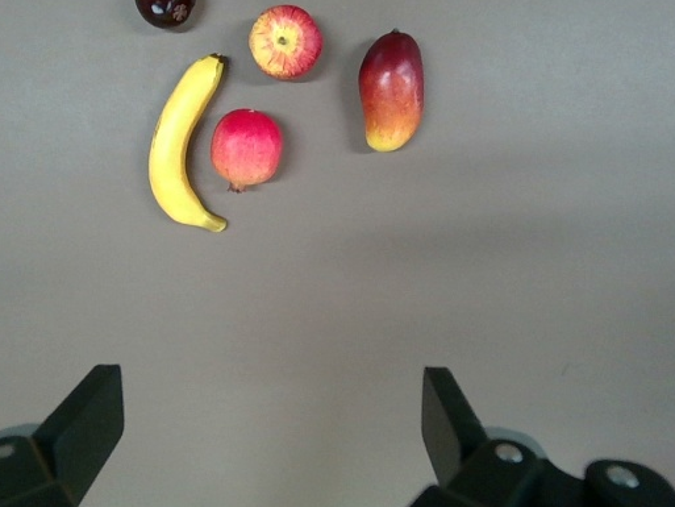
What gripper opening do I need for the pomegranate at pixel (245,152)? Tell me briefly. Something like 76 mm.
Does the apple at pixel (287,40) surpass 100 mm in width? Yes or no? No
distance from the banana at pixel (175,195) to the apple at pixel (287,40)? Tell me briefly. Looks like 200 mm.
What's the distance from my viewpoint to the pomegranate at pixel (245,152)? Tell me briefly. It's roughly 507 mm from the lens.
